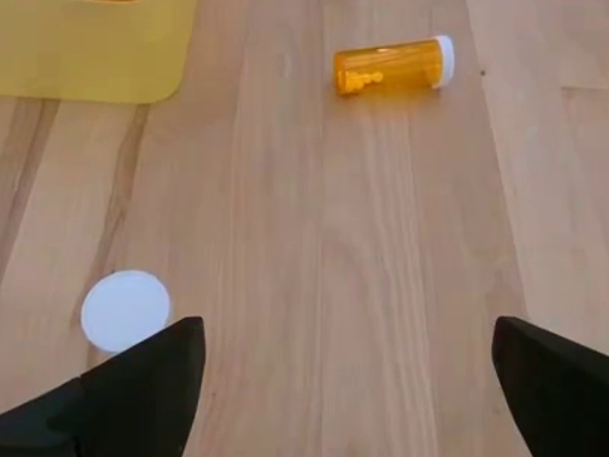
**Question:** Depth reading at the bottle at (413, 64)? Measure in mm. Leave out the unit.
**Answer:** 259

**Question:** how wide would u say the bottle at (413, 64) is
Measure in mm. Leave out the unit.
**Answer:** 22

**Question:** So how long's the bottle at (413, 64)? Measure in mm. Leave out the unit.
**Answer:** 64

